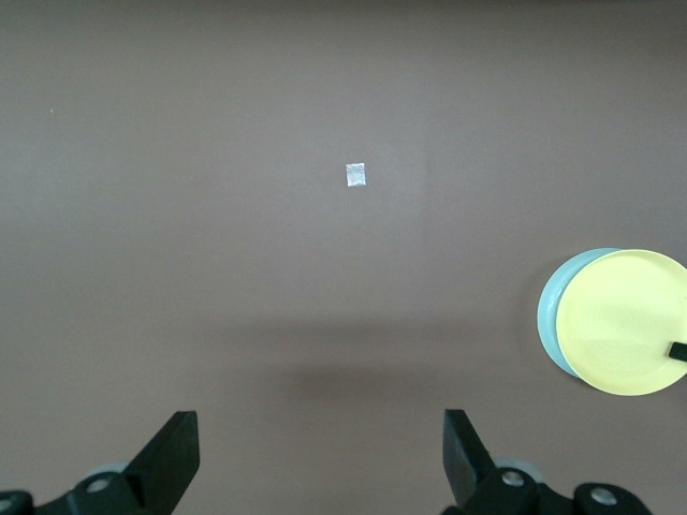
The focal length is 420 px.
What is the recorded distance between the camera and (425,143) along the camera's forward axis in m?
0.540

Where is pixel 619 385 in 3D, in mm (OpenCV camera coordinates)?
(345, 156, 521)

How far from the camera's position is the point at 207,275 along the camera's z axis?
56.5 centimetres

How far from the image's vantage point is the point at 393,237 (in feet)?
1.806

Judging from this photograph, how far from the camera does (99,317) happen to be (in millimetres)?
575

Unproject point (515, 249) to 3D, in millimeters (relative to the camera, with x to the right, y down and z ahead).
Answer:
(222, -17, 546)

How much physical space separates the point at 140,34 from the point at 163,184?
0.198 m

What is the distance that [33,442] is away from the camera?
1.940 feet

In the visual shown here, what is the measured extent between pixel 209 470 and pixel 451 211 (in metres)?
0.490

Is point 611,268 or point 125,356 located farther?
point 125,356

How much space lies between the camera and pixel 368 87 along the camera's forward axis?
0.538 metres

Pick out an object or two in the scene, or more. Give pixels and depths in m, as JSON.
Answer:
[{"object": "small pale scrap", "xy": [355, 173], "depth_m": 0.547}]

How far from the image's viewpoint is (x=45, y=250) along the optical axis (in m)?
0.572

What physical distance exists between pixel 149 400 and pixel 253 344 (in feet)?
0.561

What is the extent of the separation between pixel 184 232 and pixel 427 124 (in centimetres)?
35.4

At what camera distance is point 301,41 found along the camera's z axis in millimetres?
538
